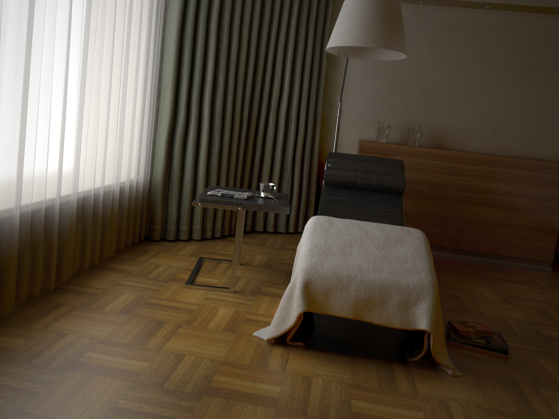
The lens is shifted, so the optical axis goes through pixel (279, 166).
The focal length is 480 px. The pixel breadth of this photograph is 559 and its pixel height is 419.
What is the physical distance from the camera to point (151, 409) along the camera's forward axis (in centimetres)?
159

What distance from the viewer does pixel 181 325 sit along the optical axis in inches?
88.2

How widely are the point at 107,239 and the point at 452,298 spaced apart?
2.17 m

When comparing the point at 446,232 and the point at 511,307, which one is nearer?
the point at 511,307

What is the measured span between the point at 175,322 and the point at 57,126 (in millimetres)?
1091

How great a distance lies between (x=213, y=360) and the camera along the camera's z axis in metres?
1.95

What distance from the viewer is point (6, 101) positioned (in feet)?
6.52

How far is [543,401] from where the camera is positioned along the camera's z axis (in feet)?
6.28

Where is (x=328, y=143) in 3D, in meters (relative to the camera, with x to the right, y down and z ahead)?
(0.47, -0.22, 4.57)

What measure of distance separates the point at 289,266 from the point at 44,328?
1.66 metres

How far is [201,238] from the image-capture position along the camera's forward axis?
3814 millimetres

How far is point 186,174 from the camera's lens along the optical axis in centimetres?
362

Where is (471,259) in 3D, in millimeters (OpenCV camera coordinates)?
(1616, 784, 4049)

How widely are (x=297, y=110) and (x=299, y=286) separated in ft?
7.62

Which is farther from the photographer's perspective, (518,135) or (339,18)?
(518,135)

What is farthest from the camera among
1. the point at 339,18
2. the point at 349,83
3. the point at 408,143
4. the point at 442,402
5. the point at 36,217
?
the point at 349,83

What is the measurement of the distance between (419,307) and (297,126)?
245 centimetres

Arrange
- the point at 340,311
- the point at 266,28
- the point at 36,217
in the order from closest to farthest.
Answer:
the point at 340,311 → the point at 36,217 → the point at 266,28

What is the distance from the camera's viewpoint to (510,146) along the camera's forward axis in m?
4.35

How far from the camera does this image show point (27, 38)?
2.01 m

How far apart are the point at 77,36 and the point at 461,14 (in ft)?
10.9

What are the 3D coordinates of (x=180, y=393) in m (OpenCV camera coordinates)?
(-0.35, 0.80, 1.70)
